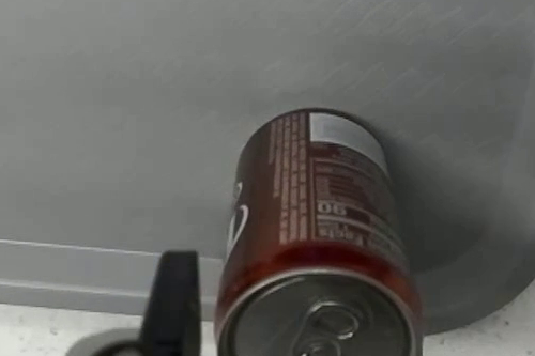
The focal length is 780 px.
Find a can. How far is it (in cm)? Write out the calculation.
Position in the image: (315, 242)
Endpoints: (224, 267), (408, 267)
Apparent size = 408 − 224 = 184 px
True size ≈ 5.0 cm
Distance from the camera = focal length × true size / apparent size = 780 × 5.0 / 184 = 21.2 cm
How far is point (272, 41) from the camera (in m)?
0.27
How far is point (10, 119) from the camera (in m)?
0.29
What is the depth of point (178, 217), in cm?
31.0
